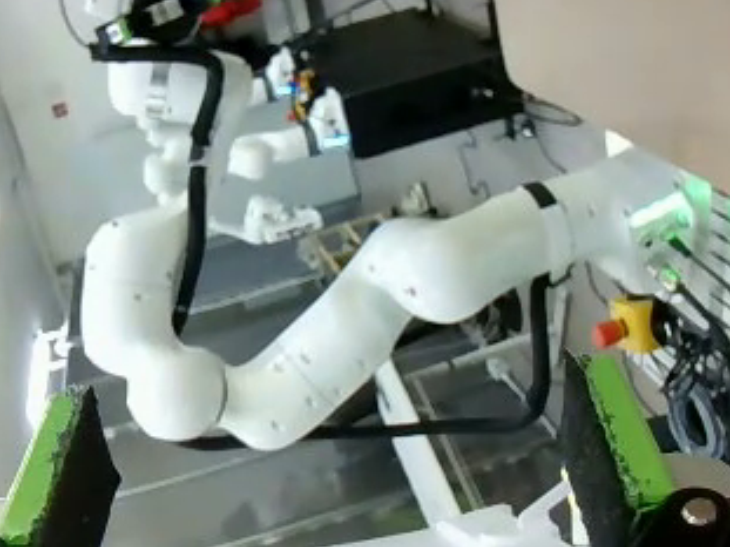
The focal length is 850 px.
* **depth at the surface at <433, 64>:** 281 centimetres.
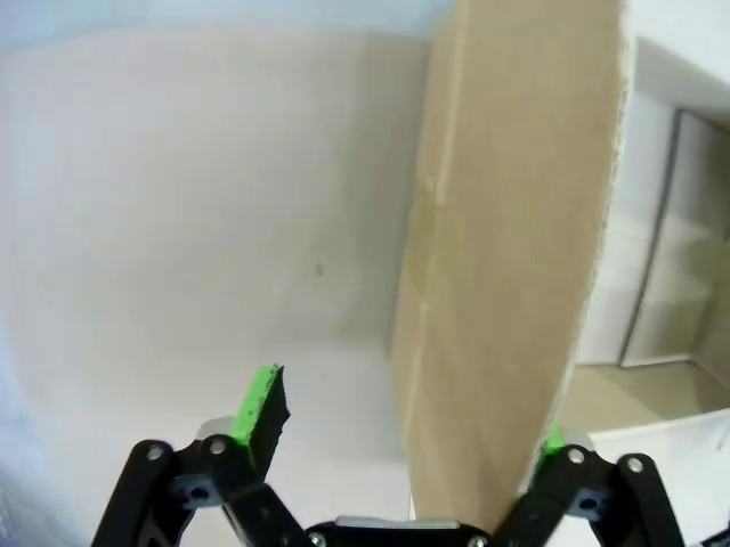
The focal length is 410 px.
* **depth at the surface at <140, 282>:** 29 centimetres.
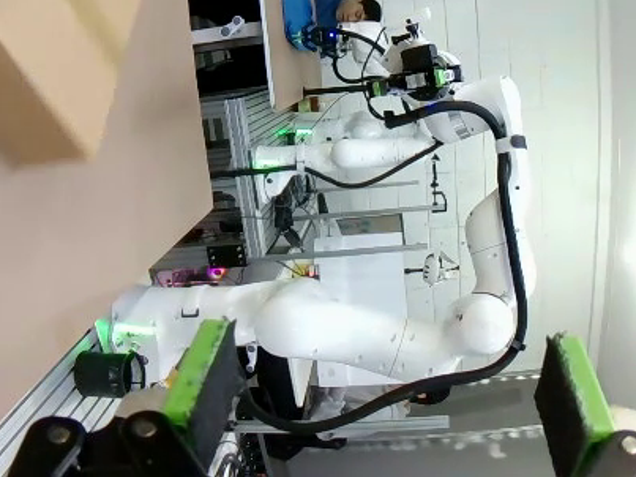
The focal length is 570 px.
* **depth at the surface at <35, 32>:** 45 centimetres.
